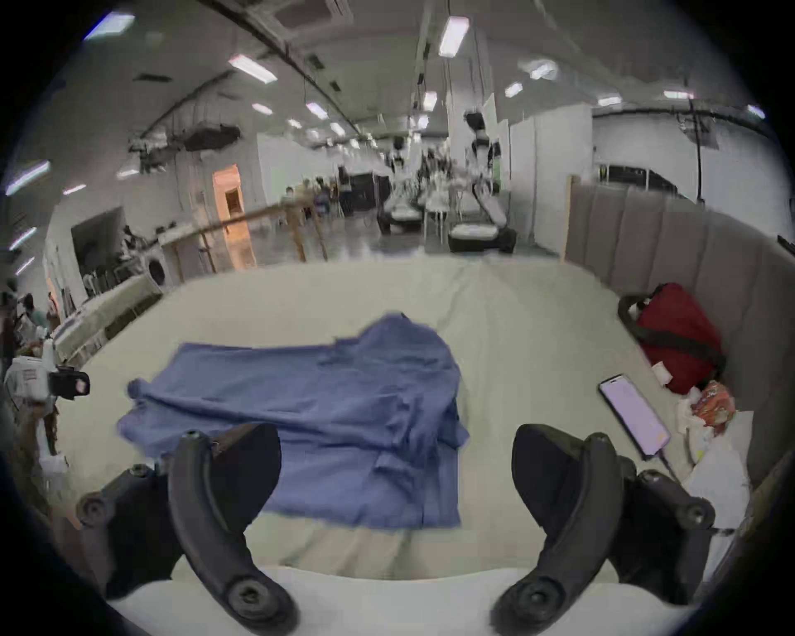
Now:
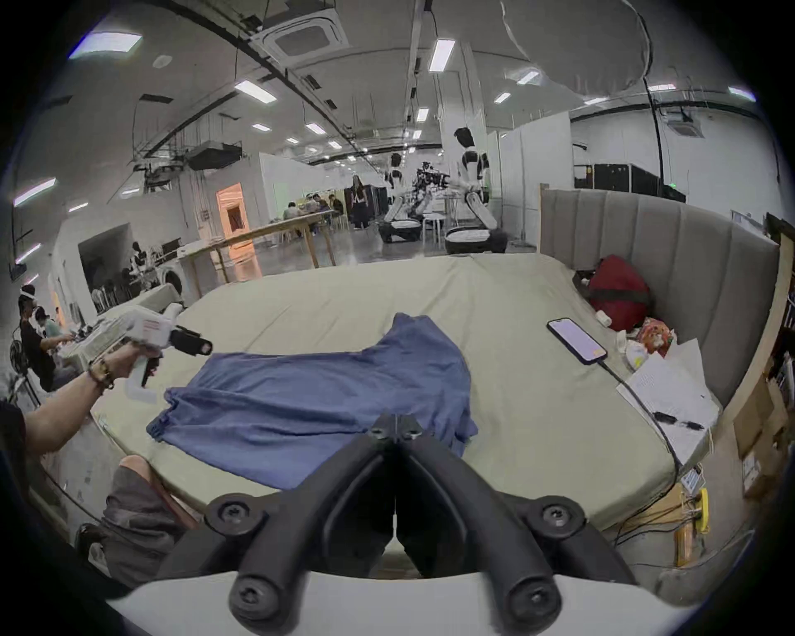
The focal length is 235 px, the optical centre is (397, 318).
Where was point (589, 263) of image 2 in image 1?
[635, 285]
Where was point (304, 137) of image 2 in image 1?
[306, 120]
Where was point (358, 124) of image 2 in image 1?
[362, 109]
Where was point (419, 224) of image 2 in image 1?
[420, 215]
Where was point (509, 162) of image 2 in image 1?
[521, 153]
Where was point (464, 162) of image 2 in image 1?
[474, 147]
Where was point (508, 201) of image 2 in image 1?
[517, 195]
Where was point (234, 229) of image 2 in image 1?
[231, 212]
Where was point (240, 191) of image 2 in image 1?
[237, 174]
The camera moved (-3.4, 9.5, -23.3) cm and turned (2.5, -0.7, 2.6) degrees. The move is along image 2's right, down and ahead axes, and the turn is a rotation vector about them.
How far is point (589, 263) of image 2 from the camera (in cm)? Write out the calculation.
Match in image 1: (635, 285)
Lens distortion: too large to triangulate
Estimated depth ≈ 66.2 cm
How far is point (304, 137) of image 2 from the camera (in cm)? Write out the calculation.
Match in image 1: (306, 120)
Lens distortion: too large to triangulate
Estimated depth ≈ 606.1 cm
